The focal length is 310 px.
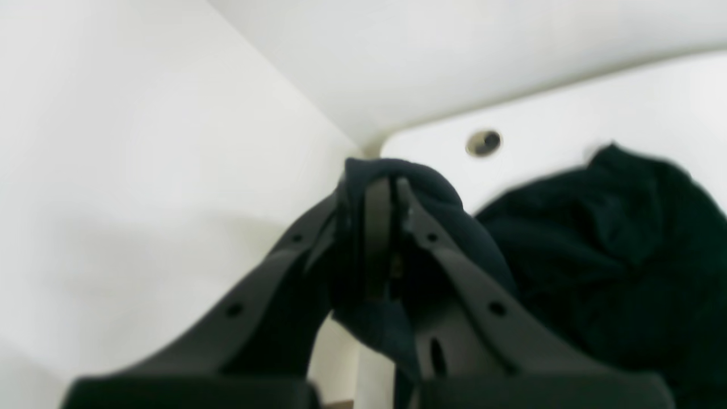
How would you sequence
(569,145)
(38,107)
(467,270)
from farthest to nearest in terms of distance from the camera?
(569,145)
(38,107)
(467,270)

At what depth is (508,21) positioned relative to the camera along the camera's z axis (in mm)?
473

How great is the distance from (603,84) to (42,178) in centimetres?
78.3

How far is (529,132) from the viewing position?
1.770ft

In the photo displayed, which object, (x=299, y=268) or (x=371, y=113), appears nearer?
(x=299, y=268)

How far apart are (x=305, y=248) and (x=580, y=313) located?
0.451m

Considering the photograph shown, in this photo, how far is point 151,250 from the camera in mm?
431

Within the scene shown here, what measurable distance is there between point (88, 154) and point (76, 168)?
22 mm

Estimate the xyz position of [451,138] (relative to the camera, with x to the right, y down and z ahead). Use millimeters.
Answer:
(168, -141, 633)

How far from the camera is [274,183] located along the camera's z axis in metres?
0.600

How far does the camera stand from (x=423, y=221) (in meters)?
0.098

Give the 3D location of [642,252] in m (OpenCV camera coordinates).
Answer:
(0.347, 0.057, 0.388)

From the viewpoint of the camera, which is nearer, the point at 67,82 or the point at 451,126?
the point at 67,82

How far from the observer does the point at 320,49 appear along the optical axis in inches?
22.00

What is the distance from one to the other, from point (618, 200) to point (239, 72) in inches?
24.84

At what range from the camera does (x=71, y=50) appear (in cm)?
36.6

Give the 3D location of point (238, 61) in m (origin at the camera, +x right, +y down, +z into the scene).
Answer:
(-0.232, -0.259, 0.546)

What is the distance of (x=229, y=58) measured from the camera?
0.532 meters

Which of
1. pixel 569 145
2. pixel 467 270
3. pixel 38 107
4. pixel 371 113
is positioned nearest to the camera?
pixel 467 270

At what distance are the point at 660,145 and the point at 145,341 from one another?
29.91 inches

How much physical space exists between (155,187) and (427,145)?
496mm

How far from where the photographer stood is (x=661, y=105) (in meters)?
0.437

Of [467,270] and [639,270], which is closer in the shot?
[467,270]
